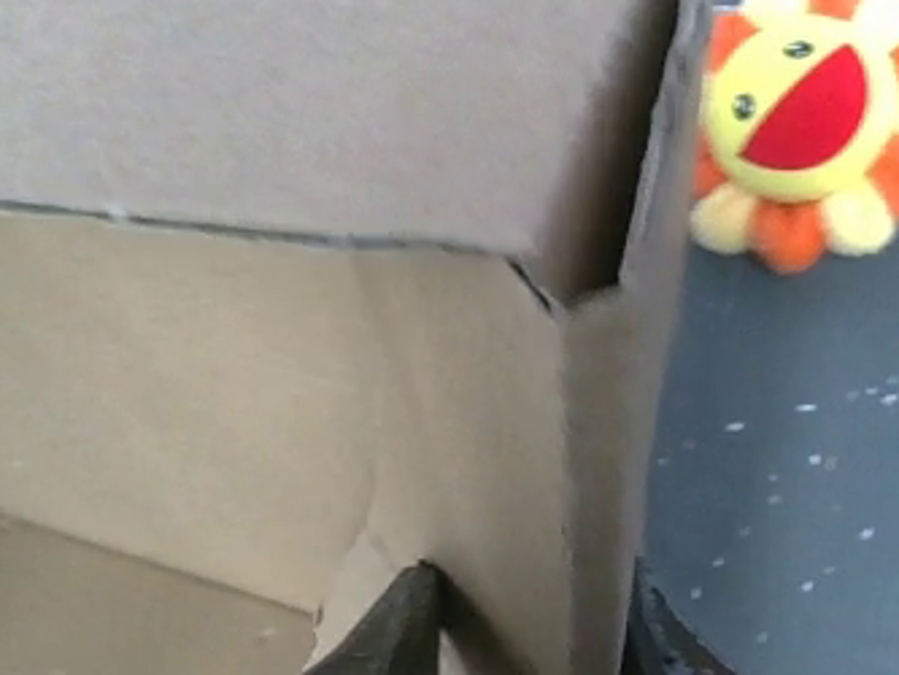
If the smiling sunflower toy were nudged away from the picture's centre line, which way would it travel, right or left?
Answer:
Right
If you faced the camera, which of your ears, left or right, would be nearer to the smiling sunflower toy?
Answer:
Left
